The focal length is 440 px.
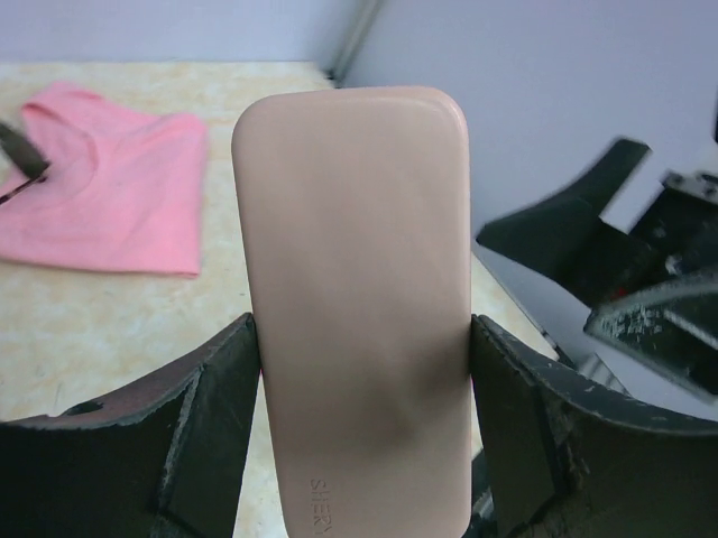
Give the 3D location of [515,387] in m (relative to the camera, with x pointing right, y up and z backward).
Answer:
(0.035, -0.027, -0.101)

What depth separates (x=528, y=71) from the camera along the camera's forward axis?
659 mm

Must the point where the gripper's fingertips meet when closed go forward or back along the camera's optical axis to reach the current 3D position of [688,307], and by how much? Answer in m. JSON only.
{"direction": "forward", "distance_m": 0.032}

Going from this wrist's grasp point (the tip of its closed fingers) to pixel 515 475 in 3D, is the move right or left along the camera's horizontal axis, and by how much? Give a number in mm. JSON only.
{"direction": "right", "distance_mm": 34}

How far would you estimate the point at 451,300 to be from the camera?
132mm

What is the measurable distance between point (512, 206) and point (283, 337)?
0.683m

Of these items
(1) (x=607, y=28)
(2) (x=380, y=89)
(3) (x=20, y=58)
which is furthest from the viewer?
(1) (x=607, y=28)

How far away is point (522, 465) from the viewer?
97 millimetres

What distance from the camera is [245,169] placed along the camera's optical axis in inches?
4.89

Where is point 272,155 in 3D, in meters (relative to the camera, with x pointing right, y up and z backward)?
(-0.026, 0.032, -0.122)

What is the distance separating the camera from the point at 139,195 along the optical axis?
1.559ft

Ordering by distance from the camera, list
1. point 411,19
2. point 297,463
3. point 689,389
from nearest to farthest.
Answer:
1. point 297,463
2. point 689,389
3. point 411,19

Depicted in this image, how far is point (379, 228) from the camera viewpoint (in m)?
0.127

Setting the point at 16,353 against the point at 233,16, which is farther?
the point at 233,16

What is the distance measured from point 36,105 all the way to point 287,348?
0.522 m

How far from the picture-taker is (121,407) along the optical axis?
0.241ft

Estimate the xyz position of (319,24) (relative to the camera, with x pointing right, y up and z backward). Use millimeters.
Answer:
(-82, 445, -786)

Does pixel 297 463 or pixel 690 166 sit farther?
pixel 690 166

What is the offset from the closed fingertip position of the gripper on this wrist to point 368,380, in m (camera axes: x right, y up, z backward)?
(0.000, -0.016, 0.011)

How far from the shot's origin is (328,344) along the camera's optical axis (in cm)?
13.5

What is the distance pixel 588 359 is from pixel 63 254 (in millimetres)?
750

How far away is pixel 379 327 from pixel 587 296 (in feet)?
0.628

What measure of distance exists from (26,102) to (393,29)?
0.588m

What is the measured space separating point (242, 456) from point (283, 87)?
2.434ft

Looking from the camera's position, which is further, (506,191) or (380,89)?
(506,191)

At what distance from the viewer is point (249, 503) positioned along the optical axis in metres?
0.383

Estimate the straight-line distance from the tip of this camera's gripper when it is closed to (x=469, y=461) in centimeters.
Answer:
5.8
